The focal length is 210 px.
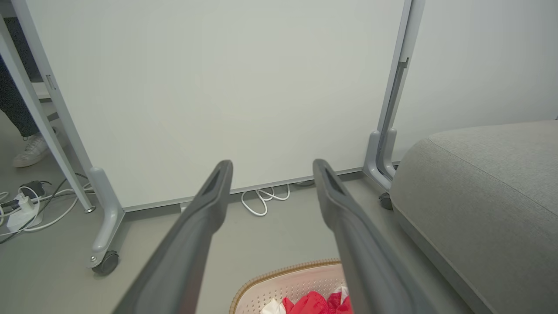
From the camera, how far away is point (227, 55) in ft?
1.87

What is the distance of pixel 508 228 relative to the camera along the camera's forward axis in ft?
1.16

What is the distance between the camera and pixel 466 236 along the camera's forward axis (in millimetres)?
426

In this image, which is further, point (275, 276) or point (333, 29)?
point (333, 29)

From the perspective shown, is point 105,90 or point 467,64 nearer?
point 105,90

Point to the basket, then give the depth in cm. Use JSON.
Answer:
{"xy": [287, 288], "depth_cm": 45.2}

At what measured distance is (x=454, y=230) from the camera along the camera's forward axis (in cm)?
45.1

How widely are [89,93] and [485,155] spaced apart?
94.7cm

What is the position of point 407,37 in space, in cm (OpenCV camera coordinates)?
(41.8, -36.6, 68.2)

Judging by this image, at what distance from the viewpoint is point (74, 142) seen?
56.9cm

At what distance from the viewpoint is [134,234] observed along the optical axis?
700 millimetres

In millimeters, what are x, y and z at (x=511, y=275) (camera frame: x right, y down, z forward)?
(403, 219, 343)

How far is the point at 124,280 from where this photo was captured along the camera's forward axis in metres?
0.56

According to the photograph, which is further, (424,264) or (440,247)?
(424,264)

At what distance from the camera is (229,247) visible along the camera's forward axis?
657mm

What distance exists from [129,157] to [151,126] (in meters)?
0.12

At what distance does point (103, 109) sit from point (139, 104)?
0.298 ft

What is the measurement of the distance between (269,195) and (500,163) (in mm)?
676
